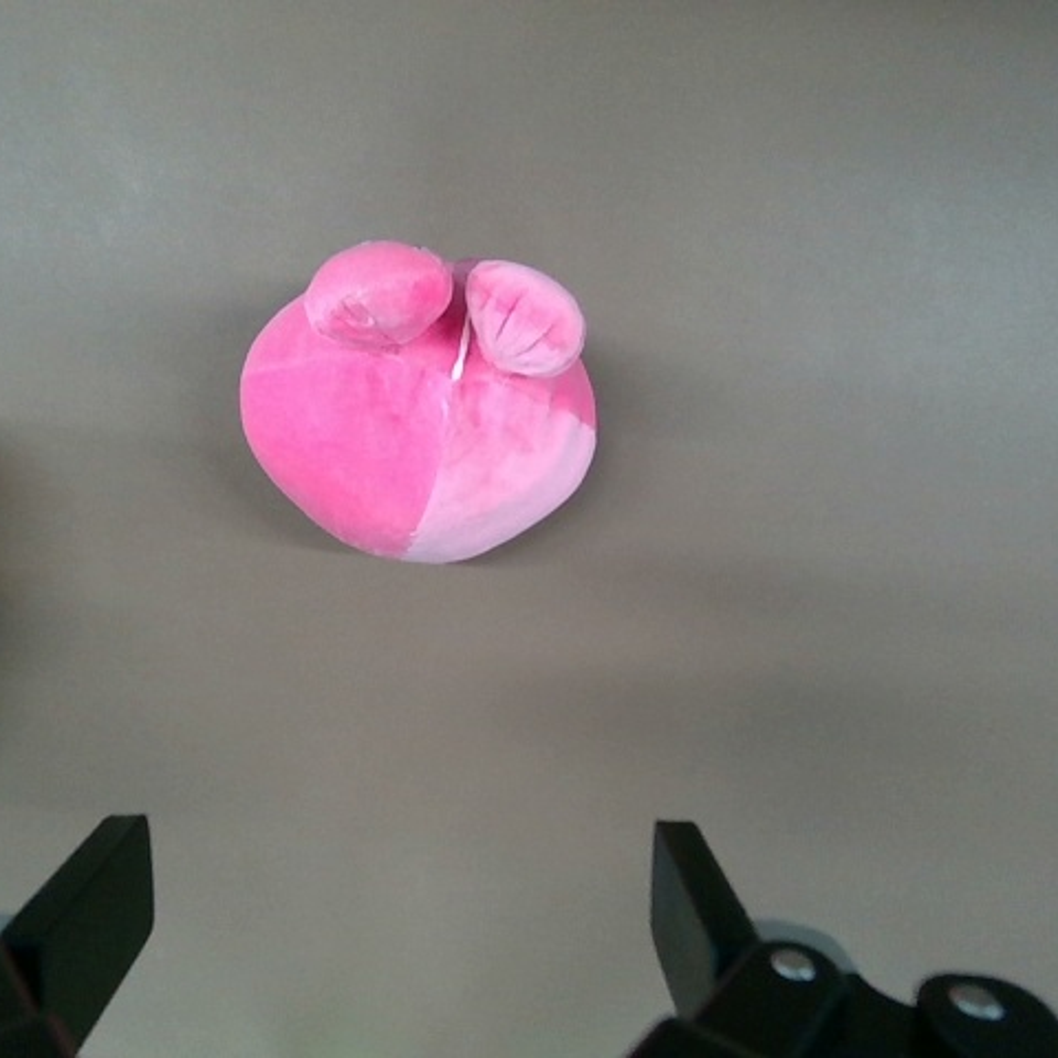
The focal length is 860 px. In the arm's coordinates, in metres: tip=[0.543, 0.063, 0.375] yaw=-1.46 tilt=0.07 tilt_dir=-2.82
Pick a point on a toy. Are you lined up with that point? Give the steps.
Toy: at (415, 395)
Going straight down, the gripper lands at: (433, 556)
Offset right in the picture: about -0.005 m
Offset up in the picture: about 0.080 m
Picture right, in the arm's axes = (cos(yaw), sin(yaw)) = (cos(-1.46), sin(-1.46)) = (0.111, -0.994)
Picture up, in the arm's axes = (-sin(yaw), cos(yaw)) = (0.994, 0.111)
Move = offset right * picture right + offset up * picture up = -0.005 * (0.111, -0.994) + 0.080 * (0.994, 0.111) = (0.079, 0.014) m
Target = tip + move = (0.543, 0.063) + (0.079, 0.014) = (0.622, 0.077) m
Distance to move = sqrt(0.079^2 + 0.014^2) = 0.080 m
Lined up (within 0.02 m)? 0.080 >= 0.02, so no
